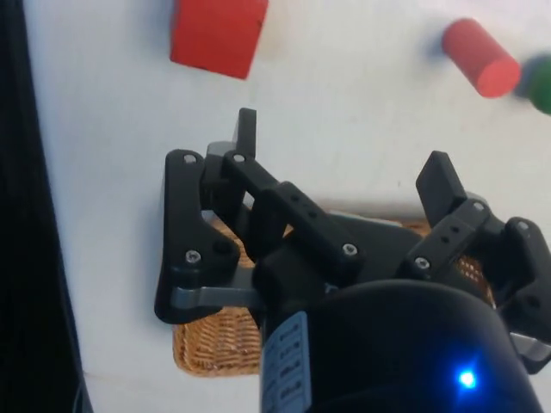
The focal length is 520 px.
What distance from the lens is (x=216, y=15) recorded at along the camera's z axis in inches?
11.40

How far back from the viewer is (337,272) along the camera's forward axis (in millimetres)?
137

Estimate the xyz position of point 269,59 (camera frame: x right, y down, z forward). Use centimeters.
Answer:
(-0.6, -10.9, 36.7)

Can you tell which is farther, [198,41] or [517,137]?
[517,137]

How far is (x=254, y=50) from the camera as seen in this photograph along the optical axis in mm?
307

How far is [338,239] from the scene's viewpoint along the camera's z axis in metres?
0.143

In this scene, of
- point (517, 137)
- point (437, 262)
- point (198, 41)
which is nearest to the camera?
point (437, 262)

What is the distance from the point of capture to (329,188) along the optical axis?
0.452m

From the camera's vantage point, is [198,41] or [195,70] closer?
[198,41]

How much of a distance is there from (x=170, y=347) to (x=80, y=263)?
15.6 cm

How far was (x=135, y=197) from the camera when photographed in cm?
43.2

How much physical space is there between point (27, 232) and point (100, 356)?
2.927 ft

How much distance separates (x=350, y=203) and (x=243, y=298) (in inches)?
13.04

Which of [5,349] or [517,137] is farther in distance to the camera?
[5,349]

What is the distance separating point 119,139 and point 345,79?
174mm

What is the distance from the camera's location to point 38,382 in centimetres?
133.7

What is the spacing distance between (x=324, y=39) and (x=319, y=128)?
7.2 centimetres

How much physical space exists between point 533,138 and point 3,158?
1.133 m

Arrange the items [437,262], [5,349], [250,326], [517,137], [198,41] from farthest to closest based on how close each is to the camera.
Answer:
[5,349], [250,326], [517,137], [198,41], [437,262]

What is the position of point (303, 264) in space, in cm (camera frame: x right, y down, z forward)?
(0.7, 1.3, 14.3)

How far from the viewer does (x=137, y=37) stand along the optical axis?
345mm

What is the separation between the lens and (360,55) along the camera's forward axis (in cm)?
37.3

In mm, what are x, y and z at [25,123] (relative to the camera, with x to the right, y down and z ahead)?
(-552, -203, 1158)
